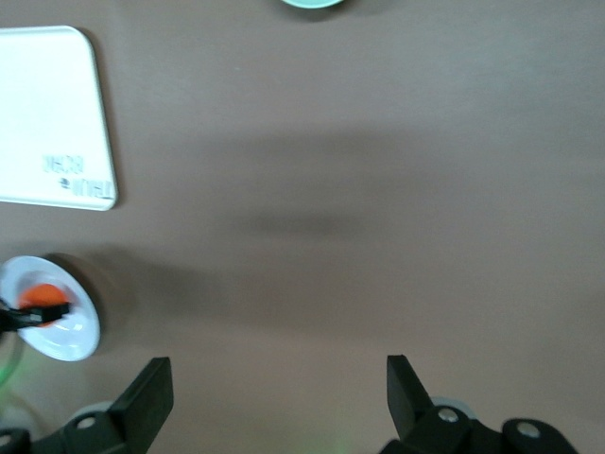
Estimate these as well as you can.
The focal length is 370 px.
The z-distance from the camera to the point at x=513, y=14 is 37.3cm.
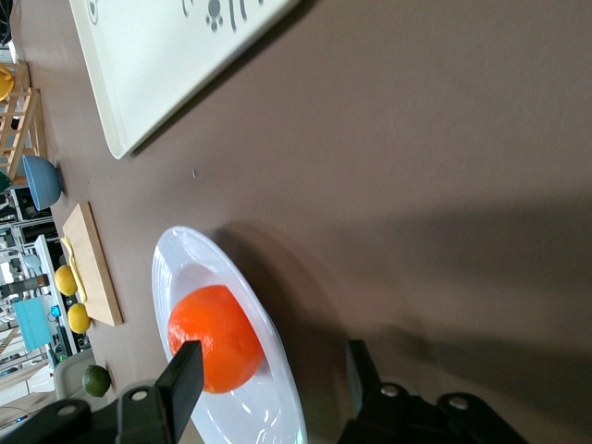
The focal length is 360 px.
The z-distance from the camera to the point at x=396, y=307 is 17.5cm.
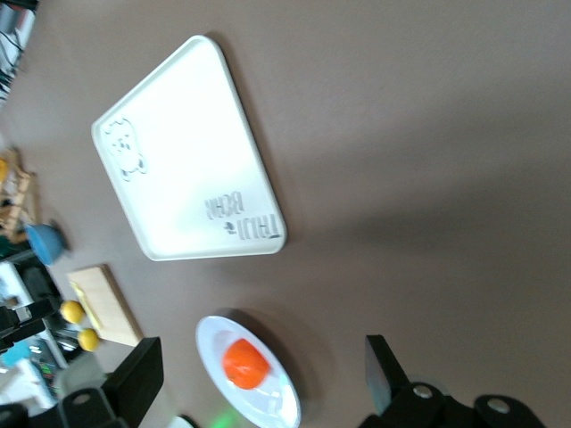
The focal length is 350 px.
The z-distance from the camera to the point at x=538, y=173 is 24.0cm.
